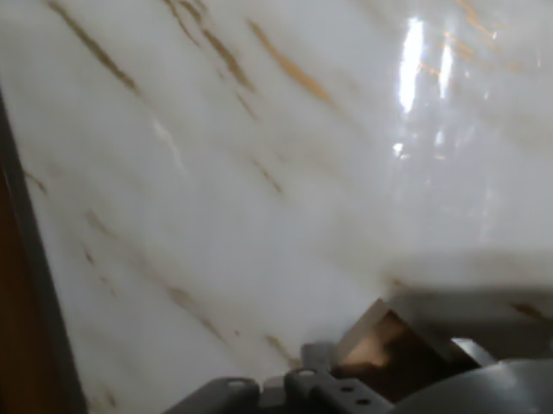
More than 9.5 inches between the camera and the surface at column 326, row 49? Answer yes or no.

Yes

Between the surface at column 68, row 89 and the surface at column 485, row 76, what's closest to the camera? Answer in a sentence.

The closer one is the surface at column 485, row 76.

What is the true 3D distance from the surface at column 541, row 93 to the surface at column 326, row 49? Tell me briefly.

About 4.9 inches, straight-line.

